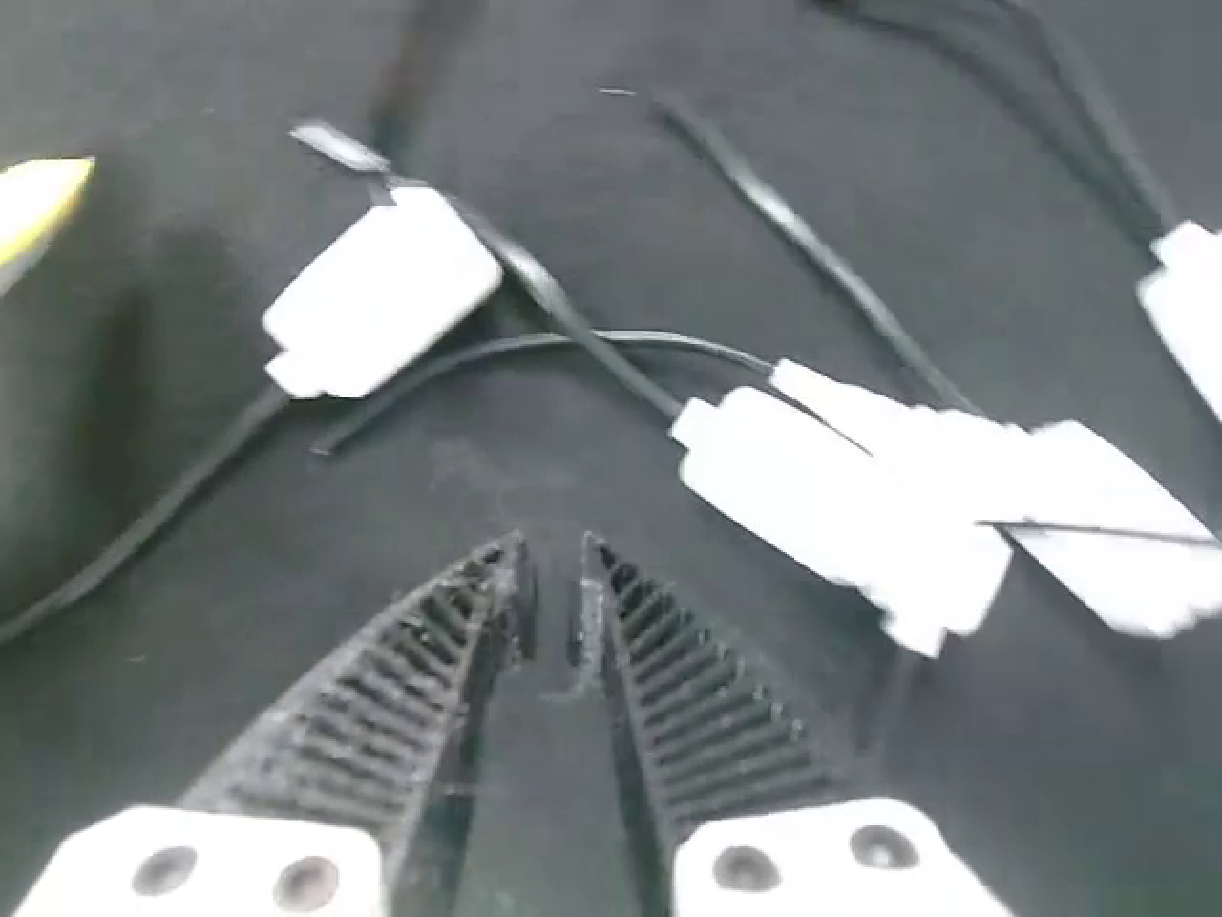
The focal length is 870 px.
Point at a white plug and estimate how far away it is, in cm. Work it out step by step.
Pixel: (409, 272)
Opposite edges: (278, 385), (462, 223)
Size in pixels = sqrt((462 - 278)**2 + (385 - 223)**2) = 245 px
Real size ~ 6.0 cm
Depth = focal length * real size / size in pixels = 870 * 6.0 / 245 = 21.3 cm
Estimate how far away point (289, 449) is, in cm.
22.6
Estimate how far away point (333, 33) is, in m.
0.235
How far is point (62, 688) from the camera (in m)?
0.221
